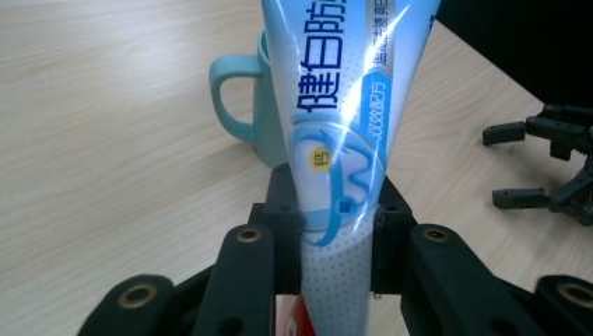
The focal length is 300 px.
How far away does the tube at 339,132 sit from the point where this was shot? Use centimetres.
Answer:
Roughly 7.9 centimetres.
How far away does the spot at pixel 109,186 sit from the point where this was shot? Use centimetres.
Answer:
Roughly 21.7 centimetres.
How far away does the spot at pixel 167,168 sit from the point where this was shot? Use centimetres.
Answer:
Roughly 23.5 centimetres.
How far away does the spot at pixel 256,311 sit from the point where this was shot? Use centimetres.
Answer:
Roughly 5.1 centimetres.
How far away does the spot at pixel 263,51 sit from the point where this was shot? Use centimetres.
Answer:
Roughly 18.6 centimetres.
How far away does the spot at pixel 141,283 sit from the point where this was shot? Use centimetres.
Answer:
Roughly 6.1 centimetres.
